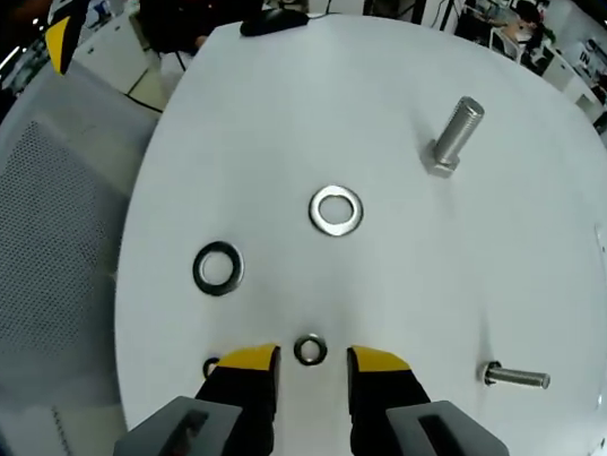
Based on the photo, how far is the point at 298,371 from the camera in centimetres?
11.8

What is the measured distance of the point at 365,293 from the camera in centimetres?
13.3

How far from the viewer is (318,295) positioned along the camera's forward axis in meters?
0.134

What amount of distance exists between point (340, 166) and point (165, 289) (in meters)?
0.148

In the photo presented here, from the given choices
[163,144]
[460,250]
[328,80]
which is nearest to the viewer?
[460,250]

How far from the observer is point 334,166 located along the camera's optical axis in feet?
0.550

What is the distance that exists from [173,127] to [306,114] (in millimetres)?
130

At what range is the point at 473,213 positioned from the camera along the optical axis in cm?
15.1

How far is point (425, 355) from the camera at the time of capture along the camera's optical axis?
11.6cm

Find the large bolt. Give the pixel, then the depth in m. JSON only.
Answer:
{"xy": [450, 138], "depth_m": 0.135}

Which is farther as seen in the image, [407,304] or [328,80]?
[328,80]

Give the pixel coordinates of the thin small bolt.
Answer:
[516,376]

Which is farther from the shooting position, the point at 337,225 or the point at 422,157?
the point at 422,157

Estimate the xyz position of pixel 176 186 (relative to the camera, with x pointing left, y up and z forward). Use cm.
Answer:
(9.9, 3.4, 16.9)

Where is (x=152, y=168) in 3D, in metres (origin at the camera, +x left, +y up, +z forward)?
(0.134, 0.056, 0.179)

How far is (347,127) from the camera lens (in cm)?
18.3

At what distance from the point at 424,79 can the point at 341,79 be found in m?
0.105

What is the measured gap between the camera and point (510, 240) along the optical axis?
5.56 inches

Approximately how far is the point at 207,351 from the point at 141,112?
247mm
